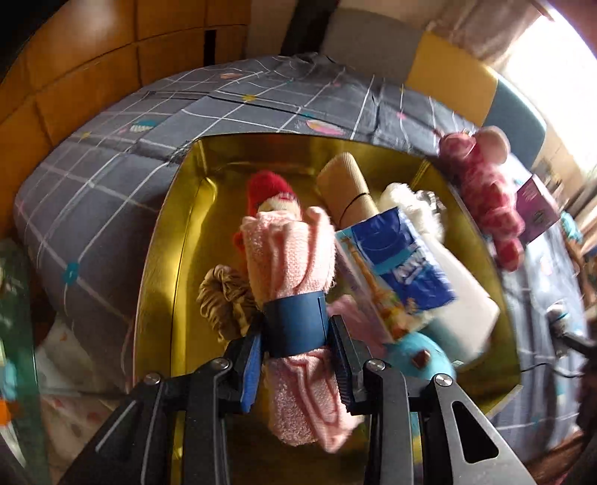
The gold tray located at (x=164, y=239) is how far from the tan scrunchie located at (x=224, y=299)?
That's roughly 6.2 cm.
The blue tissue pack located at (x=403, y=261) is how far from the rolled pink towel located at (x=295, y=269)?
That's roughly 6.3 cm.
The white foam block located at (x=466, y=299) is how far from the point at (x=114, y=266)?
That's roughly 29.6 cm.
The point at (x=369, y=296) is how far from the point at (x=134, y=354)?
That's roughly 13.1 cm.
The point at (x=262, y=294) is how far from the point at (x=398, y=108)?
That's roughly 63.3 cm.
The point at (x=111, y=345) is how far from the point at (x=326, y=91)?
That's roughly 58.7 cm.
